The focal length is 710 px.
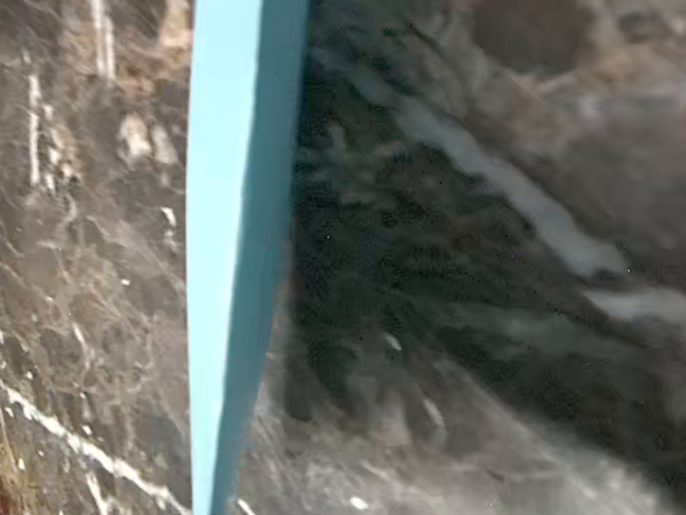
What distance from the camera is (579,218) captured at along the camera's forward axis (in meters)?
0.101

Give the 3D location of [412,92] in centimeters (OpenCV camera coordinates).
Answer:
(1.0, -2.4, 11.4)

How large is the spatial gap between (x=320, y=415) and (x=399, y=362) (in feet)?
0.086

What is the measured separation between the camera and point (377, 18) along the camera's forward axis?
115 millimetres

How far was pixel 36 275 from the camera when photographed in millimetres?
252

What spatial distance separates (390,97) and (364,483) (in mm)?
69

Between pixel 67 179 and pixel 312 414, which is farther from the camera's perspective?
pixel 67 179

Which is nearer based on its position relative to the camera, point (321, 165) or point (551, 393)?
point (551, 393)

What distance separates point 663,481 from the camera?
10.3 centimetres

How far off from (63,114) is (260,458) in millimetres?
114

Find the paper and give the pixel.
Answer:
(249, 109)

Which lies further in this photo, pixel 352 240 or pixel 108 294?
pixel 108 294

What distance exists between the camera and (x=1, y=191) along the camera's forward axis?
0.264 metres

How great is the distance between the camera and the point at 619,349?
0.335 feet

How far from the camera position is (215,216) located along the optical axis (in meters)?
0.110

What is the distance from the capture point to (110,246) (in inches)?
7.95

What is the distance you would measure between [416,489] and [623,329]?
0.050m

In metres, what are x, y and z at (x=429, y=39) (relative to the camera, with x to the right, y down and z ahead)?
(0.012, -0.031, 0.110)
